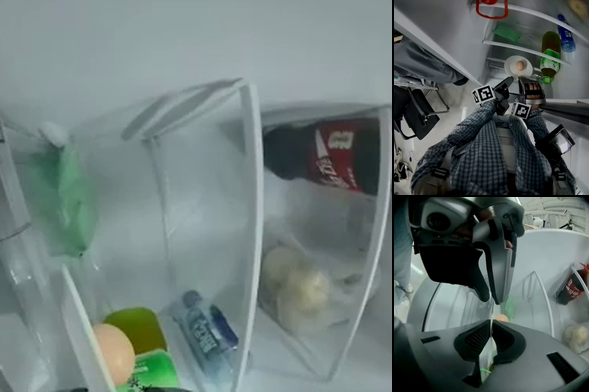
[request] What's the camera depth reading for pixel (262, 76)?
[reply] Maybe 7 in.
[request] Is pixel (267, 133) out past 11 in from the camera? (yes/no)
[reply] yes
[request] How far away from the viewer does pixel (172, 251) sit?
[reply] Around 19 in.
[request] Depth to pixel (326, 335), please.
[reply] Around 17 in.
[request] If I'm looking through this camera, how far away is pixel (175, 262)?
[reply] Approximately 19 in.
